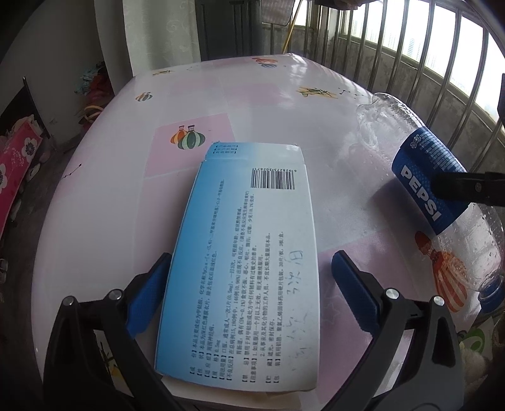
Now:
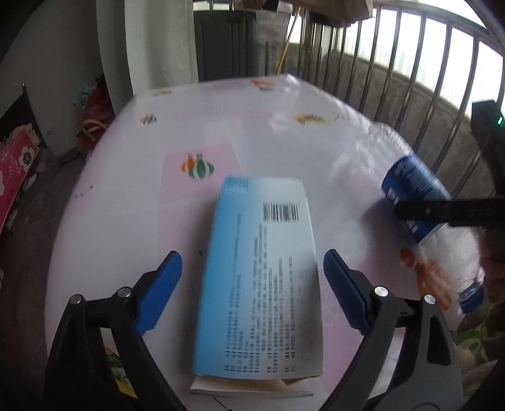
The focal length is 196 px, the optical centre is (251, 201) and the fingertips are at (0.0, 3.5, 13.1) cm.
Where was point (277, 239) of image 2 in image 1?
[266, 211]
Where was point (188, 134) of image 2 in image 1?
[182, 107]
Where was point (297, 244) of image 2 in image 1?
[291, 218]
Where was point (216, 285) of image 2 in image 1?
[185, 265]
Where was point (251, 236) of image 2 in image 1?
[234, 207]
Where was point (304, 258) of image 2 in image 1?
[299, 235]
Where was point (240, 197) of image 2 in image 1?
[226, 163]
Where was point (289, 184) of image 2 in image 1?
[286, 149]
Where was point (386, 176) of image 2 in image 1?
[398, 153]
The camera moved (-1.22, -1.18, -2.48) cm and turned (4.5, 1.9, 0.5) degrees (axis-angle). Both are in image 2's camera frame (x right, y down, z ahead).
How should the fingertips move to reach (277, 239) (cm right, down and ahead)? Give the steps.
Match in image 1: (266, 211)
Lens distortion: small
Corrected for the turn = (266, 211) rotated by (-4.5, -1.9, -0.5) degrees = (260, 226)
Parallax in x = 260 − 277 = -17 px
Pixels from centre = 260 − 251 = 9 px
Depth = (focal length × move right − pixels from centre × move ahead) / parallax = (196 × (-1.22) − 9 × (-2.48)) / (-17) = (-239.12 − (-22.32)) / (-17) = -216.8 / (-17) = 12.8 cm
Right of the camera ≈ 1.8 cm
Down from the camera ≈ 2.6 cm
From the fingertips = (right, down, depth) − fingertips = (1.8, 2.6, 12.8) − (0.0, 3.5, 13.1) = (1.8, -0.9, -0.3) cm
Would the fingertips close on that exact spot? yes
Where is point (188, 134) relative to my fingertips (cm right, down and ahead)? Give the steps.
Match in image 1: (182, 107)
Lens distortion: too large to triangulate
Depth ≈ 29.2 cm
Right of the camera ≈ -10.2 cm
Down from the camera ≈ -10.8 cm
From the fingertips = (right, down, depth) − fingertips = (-10.2, -10.8, 29.2) − (0.0, 3.5, 13.1) = (-10.2, -14.3, 16.1) cm
Would the fingertips close on that exact spot? no
